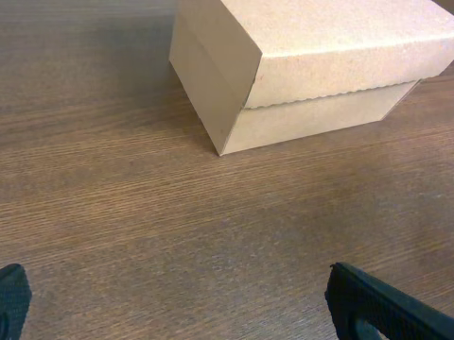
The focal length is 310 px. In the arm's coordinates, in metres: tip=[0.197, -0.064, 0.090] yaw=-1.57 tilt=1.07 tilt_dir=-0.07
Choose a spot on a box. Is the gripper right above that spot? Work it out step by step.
Box: pixel (298, 69)
Spot straight below the gripper: (153, 328)
Gap right in the picture ≈ 0.075 m
Gap up in the picture ≈ 0.137 m
Picture right, in the arm's axes = (cos(yaw), sin(yaw)) = (cos(-1.57), sin(-1.57)) = (0.001, -1.000)
Picture up, in the arm's axes = (-sin(yaw), cos(yaw)) = (1.000, 0.001)
Move = gap right · picture right + gap up · picture up = 0.075 · (0.001, -1.000) + 0.137 · (1.000, 0.001) = (0.137, -0.075) m
Target = tip + move = (0.197, -0.064) + (0.137, -0.075) = (0.334, -0.139) m
Distance to move = √(0.137² + (-0.075)²) = 0.156 m
Lined up (within 0.02 m)? 0.156 ≥ 0.02, so no
